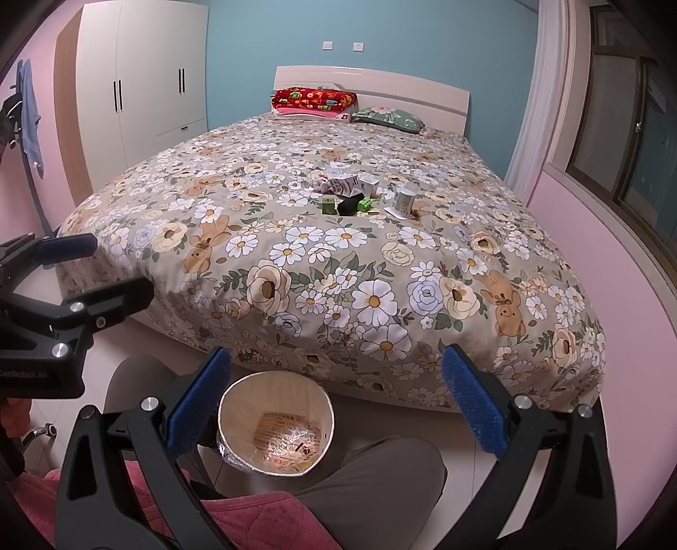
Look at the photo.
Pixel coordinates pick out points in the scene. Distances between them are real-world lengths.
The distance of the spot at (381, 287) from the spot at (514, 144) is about 237.8cm.
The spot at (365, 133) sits 144.4cm from the camera.
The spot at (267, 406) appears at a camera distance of 65.2cm.
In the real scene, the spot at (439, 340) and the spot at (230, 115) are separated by 293.3cm, point to point.
